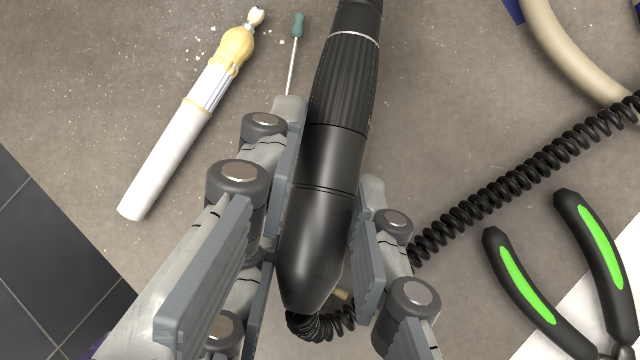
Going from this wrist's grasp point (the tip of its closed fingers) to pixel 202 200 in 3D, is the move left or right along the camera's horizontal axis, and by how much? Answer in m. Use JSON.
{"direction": "left", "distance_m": 0.067}

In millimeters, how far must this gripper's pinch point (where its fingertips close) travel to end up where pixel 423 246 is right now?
72

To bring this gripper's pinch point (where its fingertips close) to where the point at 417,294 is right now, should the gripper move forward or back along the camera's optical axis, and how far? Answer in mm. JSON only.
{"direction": "back", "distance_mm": 47}

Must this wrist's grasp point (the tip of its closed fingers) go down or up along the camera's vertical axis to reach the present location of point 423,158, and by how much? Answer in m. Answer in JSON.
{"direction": "up", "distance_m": 0.024}

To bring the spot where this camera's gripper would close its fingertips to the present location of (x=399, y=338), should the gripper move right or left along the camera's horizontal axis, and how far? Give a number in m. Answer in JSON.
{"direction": "right", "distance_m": 0.021}

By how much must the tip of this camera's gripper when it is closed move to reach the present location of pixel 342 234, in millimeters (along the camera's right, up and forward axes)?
(8, -9, -8)

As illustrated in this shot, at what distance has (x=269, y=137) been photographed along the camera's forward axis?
4.53 inches

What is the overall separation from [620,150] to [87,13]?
0.32 meters

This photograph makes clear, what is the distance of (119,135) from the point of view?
0.23 m

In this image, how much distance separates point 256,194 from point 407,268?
0.06m

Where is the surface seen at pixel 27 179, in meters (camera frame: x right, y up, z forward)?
(-0.825, 0.001, 1.087)

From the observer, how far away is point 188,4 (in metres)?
0.24

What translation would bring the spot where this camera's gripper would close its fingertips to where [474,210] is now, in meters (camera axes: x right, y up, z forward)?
(0.075, -0.003, 0.033)

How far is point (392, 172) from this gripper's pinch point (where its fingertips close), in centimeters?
6.9

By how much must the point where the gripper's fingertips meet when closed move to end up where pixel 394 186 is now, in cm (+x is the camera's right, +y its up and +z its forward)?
(4.0, 0.9, 5.3)

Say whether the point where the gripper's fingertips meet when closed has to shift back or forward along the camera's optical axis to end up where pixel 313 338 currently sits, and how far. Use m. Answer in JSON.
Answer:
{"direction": "forward", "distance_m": 0.023}

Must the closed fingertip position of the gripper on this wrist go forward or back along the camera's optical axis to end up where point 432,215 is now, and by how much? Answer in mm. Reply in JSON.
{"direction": "forward", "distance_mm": 49}

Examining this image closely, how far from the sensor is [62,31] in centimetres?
24.5

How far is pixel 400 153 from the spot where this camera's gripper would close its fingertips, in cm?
7.5

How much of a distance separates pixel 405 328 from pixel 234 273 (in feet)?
0.15
